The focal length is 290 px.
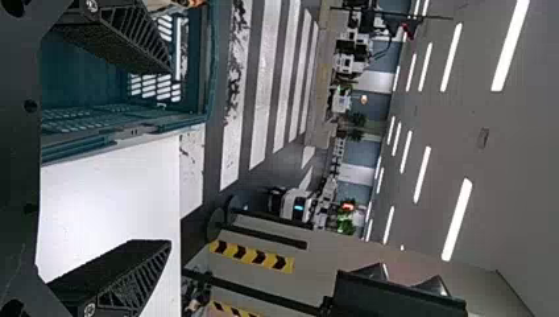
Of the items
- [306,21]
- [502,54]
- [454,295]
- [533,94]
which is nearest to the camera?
[454,295]

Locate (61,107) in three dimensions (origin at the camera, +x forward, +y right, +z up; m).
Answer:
(0.372, -0.287, 0.065)

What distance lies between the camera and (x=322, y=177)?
13.489 meters

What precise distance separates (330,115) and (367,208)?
6283 mm

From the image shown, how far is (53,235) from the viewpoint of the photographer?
393 mm

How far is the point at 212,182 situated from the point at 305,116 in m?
4.115

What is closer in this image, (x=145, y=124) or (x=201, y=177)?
(x=145, y=124)

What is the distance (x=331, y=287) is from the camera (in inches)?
95.76

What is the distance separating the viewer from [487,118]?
3.586 metres

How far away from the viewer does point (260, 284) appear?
2.600 metres

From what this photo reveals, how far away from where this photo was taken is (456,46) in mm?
5318

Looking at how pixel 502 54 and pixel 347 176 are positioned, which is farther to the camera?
pixel 347 176

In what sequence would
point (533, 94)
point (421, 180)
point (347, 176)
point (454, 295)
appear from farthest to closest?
point (347, 176), point (421, 180), point (533, 94), point (454, 295)

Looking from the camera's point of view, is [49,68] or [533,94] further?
[533,94]

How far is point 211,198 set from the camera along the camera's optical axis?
2.573 metres

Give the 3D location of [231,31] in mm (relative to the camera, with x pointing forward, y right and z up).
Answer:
(2348, -398, 1039)

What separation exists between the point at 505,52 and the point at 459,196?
6.195 ft

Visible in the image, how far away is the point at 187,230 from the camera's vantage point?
7.411ft

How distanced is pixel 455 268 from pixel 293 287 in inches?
62.75

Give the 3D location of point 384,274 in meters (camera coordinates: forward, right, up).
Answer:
(1.839, 0.676, -0.756)

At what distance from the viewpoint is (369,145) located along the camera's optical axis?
13681mm

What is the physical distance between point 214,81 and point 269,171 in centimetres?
390.3

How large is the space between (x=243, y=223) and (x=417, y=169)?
5.000 meters
